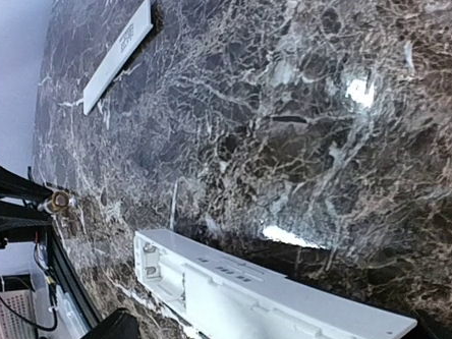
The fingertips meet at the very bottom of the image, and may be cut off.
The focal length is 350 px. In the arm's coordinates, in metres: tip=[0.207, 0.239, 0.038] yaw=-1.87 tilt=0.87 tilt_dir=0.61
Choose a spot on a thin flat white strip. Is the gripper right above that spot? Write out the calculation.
Thin flat white strip: at (116, 53)
Going straight down, the gripper lands at: (272, 332)
Error right in the image ≈ -0.193 m
Error up in the image ≈ 0.141 m
Image right, in the arm's axes = (cos(yaw), sin(yaw)) = (cos(-1.87), sin(-1.87)) = (-0.295, -0.956)
Image up, in the arm's axes = (-sin(yaw), cos(yaw)) = (0.956, -0.295)
Move = error right × image right + error up × image up = -0.193 × (-0.295, -0.956) + 0.141 × (0.956, -0.295) = (0.192, 0.143) m
Target = tip + move = (0.207, 0.239) + (0.192, 0.143) = (0.399, 0.382) m
Distance to move = √(0.192² + 0.143²) = 0.239 m
Lined up (within 0.02 m)? 0.239 ≥ 0.02, so no
